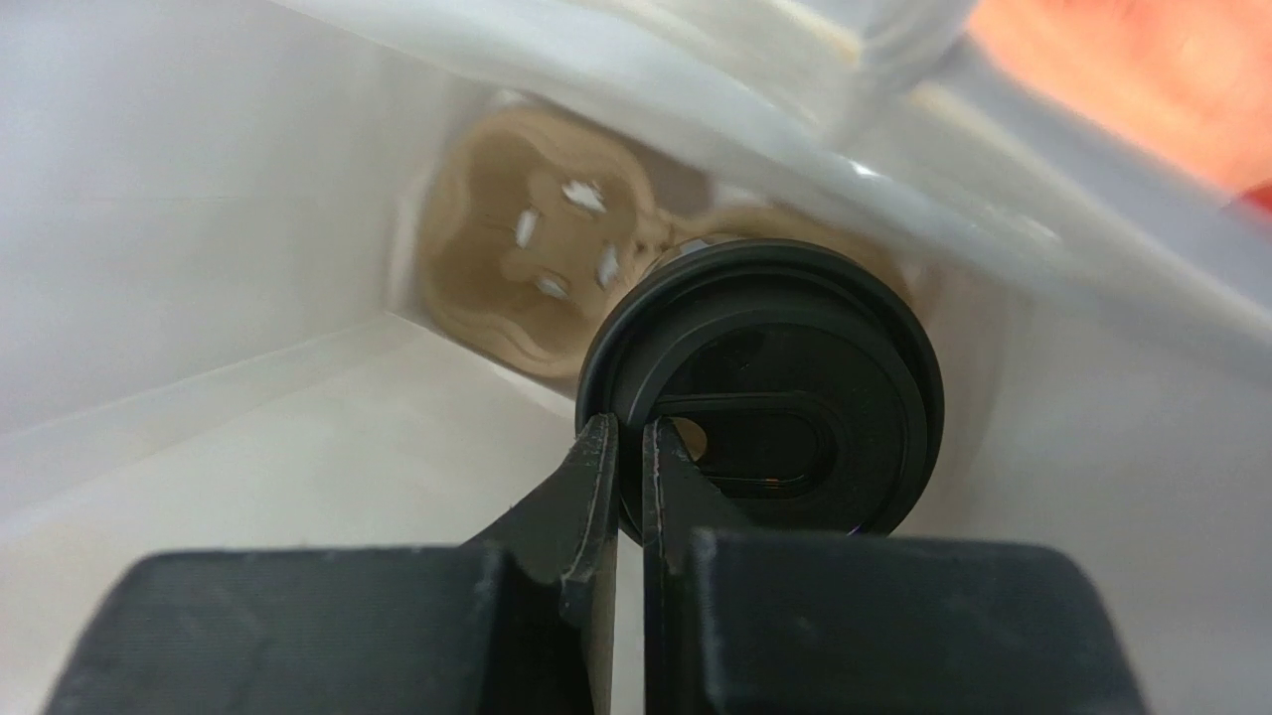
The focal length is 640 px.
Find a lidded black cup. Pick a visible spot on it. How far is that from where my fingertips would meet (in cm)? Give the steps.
Where the fingertips would meet: pixel (625, 429), depth ~ 14.9 cm
Lidded black cup: pixel (777, 372), depth ~ 14.4 cm
Forward = object depth - fingertip depth = 14.4 - 14.9 = -0.5 cm
Right of the fingertips ~ 3.4 cm
Down from the fingertips ~ -1.3 cm
Distance = sqrt(forward**2 + right**2 + down**2) = sqrt((-0.5)**2 + 3.4**2 + (-1.3)**2) = 3.7 cm
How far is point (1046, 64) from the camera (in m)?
0.27
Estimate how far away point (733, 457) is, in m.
0.15
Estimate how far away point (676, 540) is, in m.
0.08
